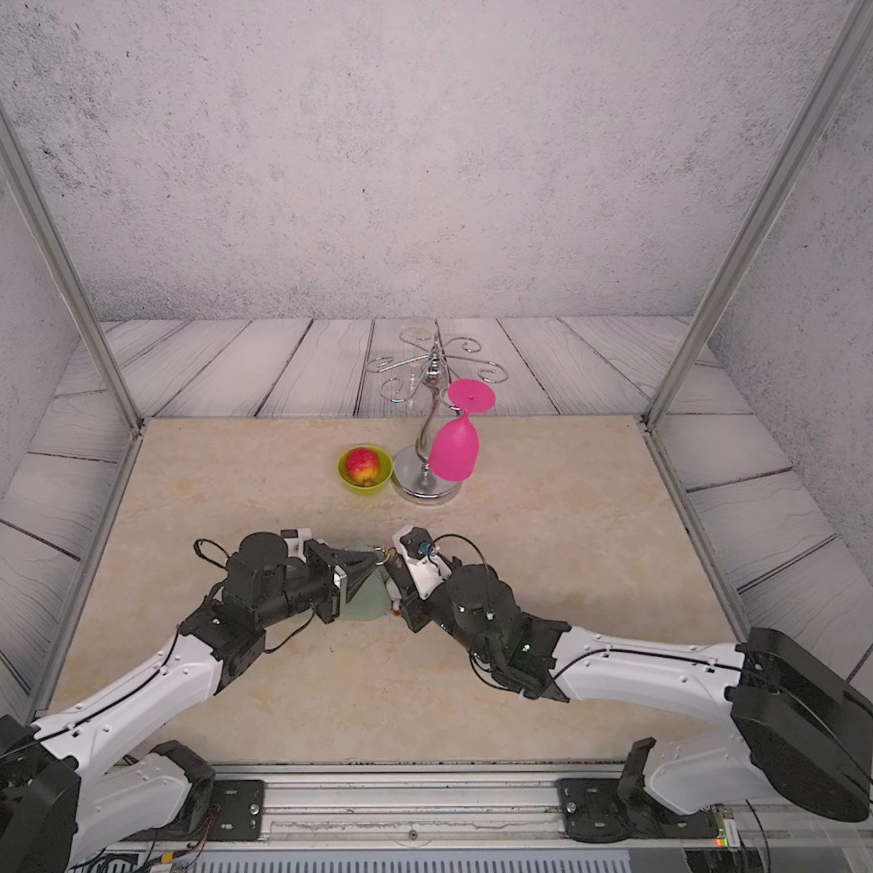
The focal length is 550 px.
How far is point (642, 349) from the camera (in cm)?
113.7
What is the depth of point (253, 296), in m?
1.041
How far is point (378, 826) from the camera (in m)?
0.737
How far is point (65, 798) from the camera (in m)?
0.405
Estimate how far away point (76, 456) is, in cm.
104.0
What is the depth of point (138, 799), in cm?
55.8
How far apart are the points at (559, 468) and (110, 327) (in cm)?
95.7
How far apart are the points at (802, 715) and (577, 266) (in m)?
0.780
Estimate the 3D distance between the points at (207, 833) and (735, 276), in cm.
121.7
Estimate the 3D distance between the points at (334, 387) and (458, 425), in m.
0.385
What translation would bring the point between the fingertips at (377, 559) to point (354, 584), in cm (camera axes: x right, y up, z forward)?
-3.1, -2.5, -4.5
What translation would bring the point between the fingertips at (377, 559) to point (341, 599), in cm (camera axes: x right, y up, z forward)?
-4.8, -4.0, -6.1
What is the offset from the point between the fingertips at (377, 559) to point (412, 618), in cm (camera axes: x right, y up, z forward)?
4.5, -6.5, -6.0
